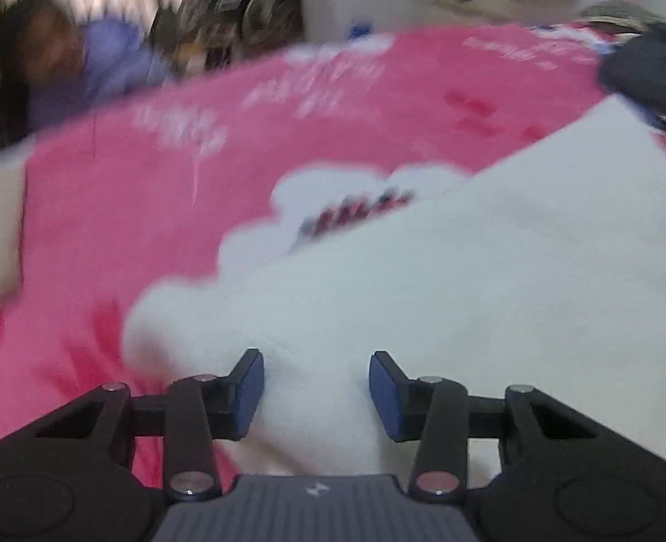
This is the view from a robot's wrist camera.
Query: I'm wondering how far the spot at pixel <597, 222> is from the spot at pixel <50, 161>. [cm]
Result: 58.4 cm
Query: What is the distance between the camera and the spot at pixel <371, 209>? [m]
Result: 0.343 m
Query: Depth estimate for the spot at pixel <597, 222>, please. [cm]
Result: 25.9 cm
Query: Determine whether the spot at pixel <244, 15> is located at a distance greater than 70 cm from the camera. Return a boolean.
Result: true
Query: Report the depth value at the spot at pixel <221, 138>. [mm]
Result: 439 mm
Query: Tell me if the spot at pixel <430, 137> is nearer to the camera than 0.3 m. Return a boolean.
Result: false
